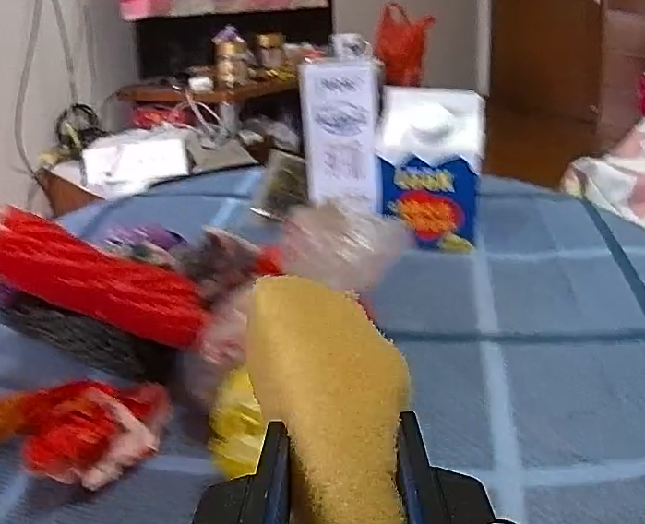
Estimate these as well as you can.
Work out how far the yellow sponge at (333,417) is from the camera's viewpoint.
Answer: Approximately 0.109 m.
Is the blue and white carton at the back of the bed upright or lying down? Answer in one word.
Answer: Upright
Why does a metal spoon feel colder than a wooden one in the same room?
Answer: Metal conducts heat away from your hand faster than wood does.
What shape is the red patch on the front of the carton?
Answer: Roughly oval
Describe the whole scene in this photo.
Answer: A gripper with dark jaws is holding a piece of sponge above a bed with a checked cover. Several colourful bundles and crumpled plastic items lie on the left, and two packages stand towards the back. Behind the bed there is a cluttered area with papers, cables, jars and a plastic bag.
